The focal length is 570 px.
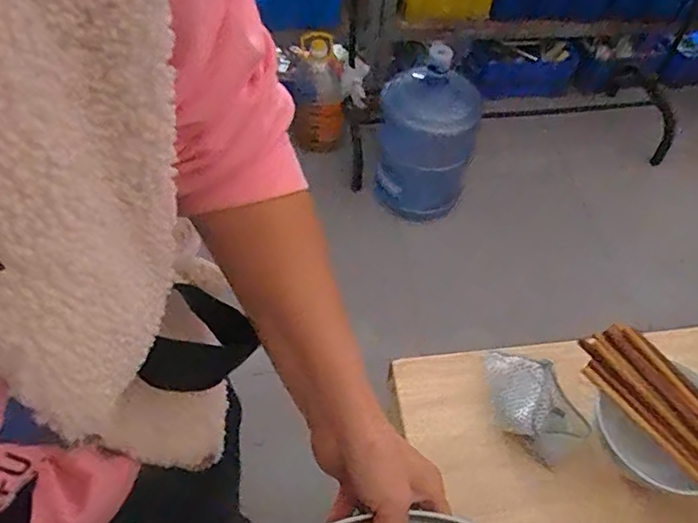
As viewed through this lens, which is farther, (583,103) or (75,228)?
(583,103)

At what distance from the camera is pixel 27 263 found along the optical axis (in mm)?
179

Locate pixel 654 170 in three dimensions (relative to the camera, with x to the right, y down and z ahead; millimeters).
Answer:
(1001, -298, 1804)

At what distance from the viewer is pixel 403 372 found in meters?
0.560

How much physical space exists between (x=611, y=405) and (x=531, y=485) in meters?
0.102

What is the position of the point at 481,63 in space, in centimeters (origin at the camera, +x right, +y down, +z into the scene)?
(39.0, -57.9, 164.6)

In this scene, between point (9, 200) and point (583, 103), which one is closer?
point (9, 200)

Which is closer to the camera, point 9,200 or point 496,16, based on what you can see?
point 9,200

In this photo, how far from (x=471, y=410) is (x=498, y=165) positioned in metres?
1.488

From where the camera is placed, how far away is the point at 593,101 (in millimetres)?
1724

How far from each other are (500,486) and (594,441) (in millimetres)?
94

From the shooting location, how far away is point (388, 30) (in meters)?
1.599

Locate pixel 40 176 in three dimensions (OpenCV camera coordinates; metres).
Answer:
(-0.090, -0.025, 0.172)

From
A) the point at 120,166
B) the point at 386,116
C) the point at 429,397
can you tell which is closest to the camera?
the point at 120,166

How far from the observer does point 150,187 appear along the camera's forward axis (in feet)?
0.785

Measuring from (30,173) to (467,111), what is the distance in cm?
130.4

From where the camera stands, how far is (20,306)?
182mm

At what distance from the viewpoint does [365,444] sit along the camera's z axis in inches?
13.49

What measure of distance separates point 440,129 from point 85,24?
4.314 feet

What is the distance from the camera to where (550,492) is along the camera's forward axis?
500 mm

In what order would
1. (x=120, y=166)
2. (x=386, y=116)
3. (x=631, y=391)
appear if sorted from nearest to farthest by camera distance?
(x=120, y=166) < (x=631, y=391) < (x=386, y=116)

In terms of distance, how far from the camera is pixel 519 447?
0.517 metres

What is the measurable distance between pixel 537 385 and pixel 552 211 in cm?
146.9
